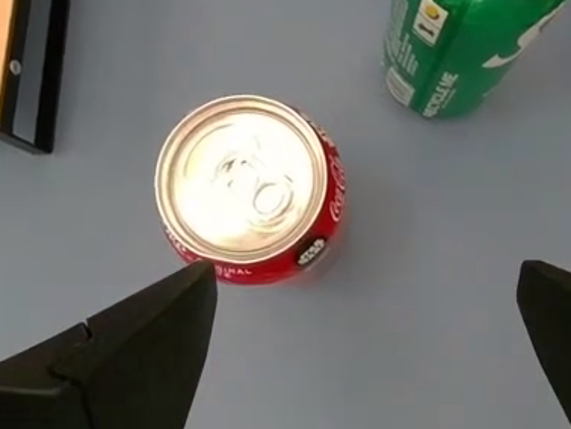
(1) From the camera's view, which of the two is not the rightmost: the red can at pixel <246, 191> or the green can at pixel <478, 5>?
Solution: The red can.
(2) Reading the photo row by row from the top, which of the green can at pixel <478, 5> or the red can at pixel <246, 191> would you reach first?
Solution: The green can.
